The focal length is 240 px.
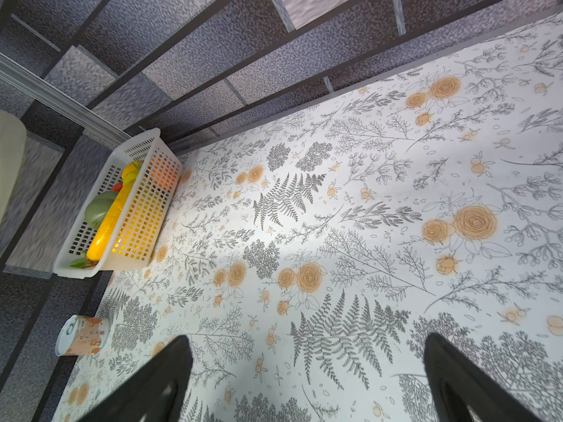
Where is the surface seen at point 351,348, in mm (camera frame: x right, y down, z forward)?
(85, 153, 274)

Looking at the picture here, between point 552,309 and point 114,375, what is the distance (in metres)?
0.700

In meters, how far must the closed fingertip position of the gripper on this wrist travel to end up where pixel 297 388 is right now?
0.251

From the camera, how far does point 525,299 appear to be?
200mm

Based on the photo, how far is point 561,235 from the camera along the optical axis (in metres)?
0.201

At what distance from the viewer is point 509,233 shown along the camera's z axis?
0.225 meters

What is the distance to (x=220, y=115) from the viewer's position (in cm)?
63.7

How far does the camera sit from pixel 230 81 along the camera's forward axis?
54.4 centimetres

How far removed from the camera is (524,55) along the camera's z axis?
0.284 metres

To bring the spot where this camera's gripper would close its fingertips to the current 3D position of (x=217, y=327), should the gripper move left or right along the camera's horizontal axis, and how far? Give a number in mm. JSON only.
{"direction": "left", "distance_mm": 113}

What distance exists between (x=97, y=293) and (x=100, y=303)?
0.100ft

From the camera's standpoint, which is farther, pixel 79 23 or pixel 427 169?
pixel 79 23

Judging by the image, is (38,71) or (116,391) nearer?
(116,391)

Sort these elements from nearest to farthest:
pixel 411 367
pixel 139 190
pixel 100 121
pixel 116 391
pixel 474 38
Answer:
pixel 116 391 < pixel 411 367 < pixel 474 38 < pixel 139 190 < pixel 100 121

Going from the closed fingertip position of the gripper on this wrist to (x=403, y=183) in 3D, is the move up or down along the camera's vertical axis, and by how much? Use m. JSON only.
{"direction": "up", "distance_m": 0.088}

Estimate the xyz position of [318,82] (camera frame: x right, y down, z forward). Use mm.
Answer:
(83, -257, 500)

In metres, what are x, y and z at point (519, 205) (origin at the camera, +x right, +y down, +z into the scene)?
(0.257, -0.006, 0.229)

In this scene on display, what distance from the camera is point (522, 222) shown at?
0.223m

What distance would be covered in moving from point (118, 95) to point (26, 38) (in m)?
0.158

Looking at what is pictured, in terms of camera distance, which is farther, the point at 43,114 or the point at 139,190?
the point at 43,114

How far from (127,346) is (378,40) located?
2.439 ft

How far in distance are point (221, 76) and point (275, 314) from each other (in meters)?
0.473

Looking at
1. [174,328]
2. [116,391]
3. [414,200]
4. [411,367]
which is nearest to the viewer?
[116,391]

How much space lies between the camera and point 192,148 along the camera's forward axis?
0.737 m

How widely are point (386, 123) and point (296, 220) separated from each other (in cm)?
20.8

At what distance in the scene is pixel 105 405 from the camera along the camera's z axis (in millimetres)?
68

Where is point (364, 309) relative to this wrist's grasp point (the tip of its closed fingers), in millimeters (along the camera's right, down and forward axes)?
(93, 62, 187)
